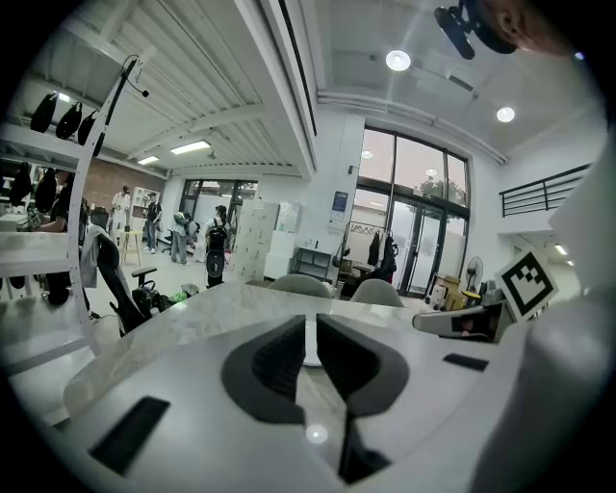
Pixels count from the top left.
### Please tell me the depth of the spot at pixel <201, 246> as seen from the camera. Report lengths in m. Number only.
3.41

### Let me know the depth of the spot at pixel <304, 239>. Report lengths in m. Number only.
3.31

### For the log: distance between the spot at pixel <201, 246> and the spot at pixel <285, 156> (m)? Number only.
3.16

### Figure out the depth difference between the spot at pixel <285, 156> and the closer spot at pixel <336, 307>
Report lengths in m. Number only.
2.33

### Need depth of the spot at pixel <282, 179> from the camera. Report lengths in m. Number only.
3.41

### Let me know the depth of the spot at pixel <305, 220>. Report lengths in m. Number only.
3.31

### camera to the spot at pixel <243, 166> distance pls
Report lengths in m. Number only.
3.49

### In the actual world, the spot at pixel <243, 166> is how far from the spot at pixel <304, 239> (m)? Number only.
2.65

